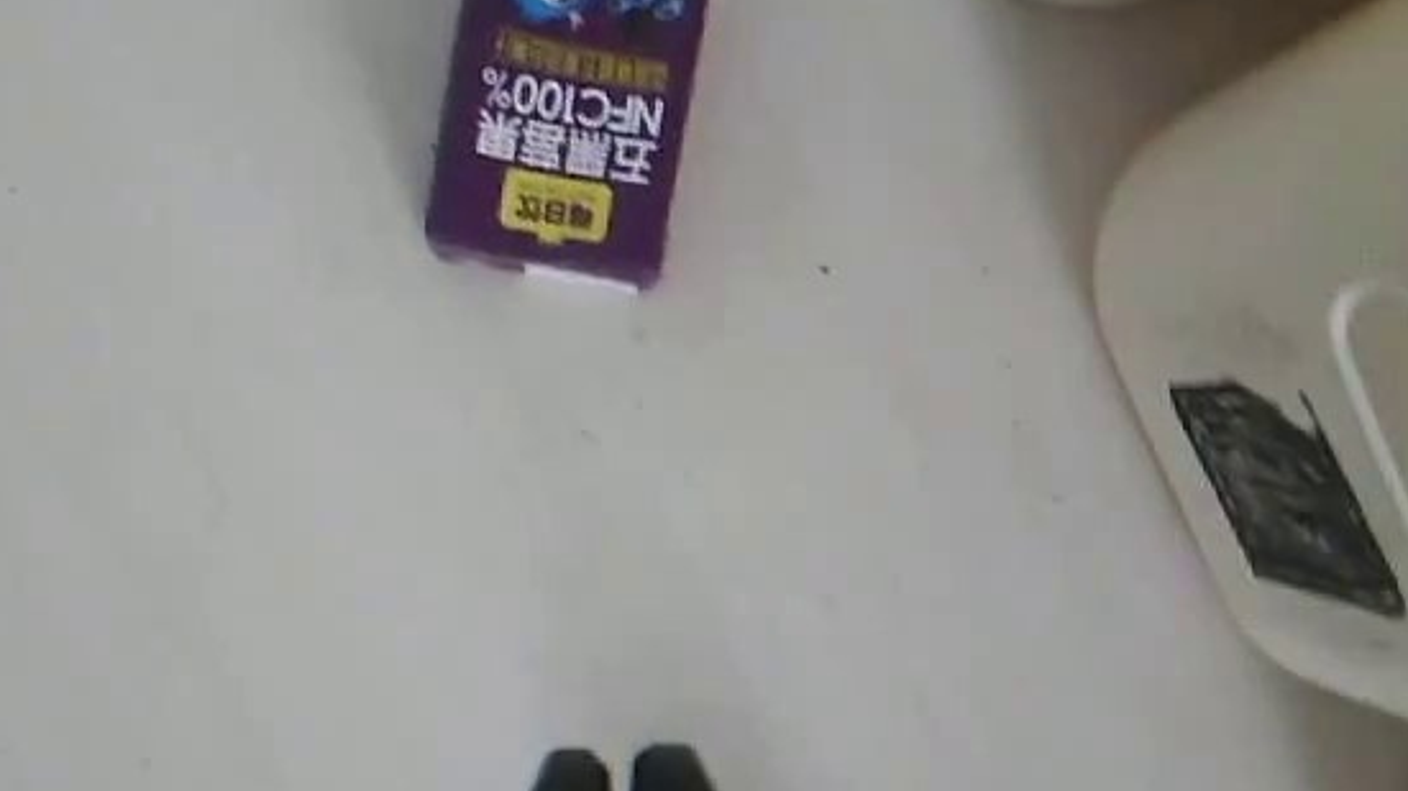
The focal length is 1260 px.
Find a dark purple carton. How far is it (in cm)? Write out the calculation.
Pixel: (569, 98)
Edge pixels: (450, 76), (687, 117)
Apparent size = √((687 − 450)² + (117 − 76)²) = 241 px
True size ≈ 4.9 cm
Distance = focal length × true size / apparent size = 1260 × 4.9 / 241 = 25.6 cm
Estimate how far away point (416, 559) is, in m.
0.29
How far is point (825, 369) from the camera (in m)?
0.30
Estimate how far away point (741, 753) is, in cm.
30.2
